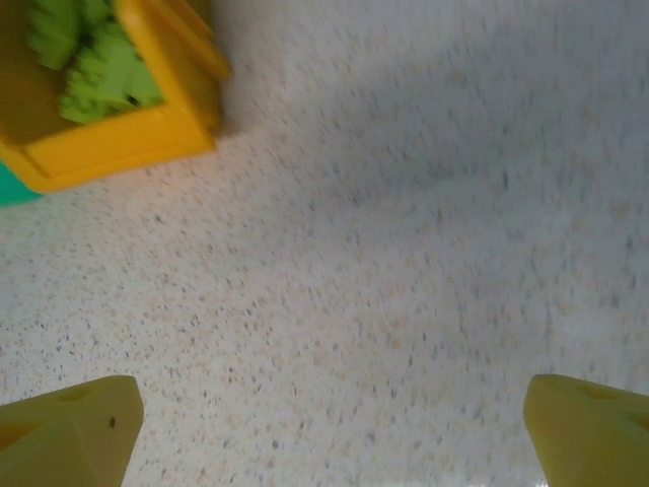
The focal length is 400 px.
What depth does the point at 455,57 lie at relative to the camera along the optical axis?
0.19 meters

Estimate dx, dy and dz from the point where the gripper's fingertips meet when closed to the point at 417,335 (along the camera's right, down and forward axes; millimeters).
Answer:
(41, 6, 90)

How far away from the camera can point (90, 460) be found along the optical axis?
0.246 feet

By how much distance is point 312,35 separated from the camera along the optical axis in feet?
0.71

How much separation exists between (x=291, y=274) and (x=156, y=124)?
0.10 meters

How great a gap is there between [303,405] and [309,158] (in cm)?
12.6

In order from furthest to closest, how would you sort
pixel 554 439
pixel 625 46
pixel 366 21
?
1. pixel 366 21
2. pixel 625 46
3. pixel 554 439

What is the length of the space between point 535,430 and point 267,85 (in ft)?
0.67

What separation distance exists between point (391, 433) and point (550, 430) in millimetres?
110

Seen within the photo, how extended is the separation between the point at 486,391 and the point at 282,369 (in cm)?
9.7

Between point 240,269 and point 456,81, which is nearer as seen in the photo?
point 456,81

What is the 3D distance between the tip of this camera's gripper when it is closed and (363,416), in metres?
0.11

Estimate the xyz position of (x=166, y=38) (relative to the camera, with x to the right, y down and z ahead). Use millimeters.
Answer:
(-70, -93, 174)

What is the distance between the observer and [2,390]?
0.27 m

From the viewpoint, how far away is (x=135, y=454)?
227 mm

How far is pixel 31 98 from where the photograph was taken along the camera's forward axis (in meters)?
0.22

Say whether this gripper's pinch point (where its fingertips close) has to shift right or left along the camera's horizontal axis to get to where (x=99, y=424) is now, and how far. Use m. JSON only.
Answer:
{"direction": "left", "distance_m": 0.046}

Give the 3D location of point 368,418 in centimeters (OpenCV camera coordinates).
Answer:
(2.0, 8.0, 18.6)

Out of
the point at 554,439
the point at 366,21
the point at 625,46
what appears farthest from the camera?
the point at 366,21

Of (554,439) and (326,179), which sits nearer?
(554,439)

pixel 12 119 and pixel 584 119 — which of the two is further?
pixel 12 119

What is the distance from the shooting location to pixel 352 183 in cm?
20.1

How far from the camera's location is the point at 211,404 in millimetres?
214

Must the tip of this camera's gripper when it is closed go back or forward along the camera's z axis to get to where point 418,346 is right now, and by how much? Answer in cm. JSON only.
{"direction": "forward", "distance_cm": 8.9}

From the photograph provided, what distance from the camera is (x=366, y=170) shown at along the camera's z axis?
0.654 feet

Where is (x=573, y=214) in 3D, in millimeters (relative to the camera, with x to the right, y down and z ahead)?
(105, -14, 167)

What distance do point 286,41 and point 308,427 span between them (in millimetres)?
207
